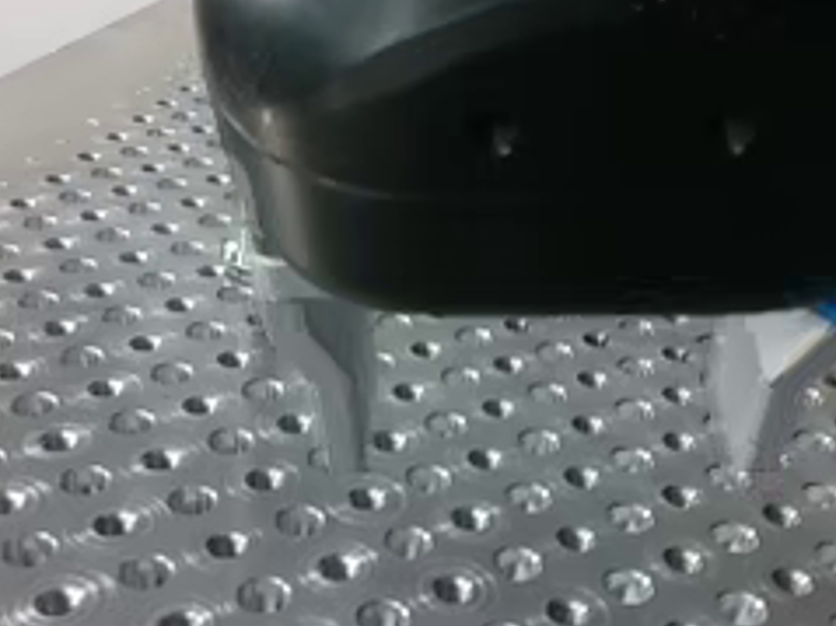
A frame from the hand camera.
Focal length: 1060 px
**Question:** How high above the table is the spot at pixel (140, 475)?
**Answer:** 0.0 centimeters.

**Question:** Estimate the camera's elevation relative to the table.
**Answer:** 12.5 centimeters.

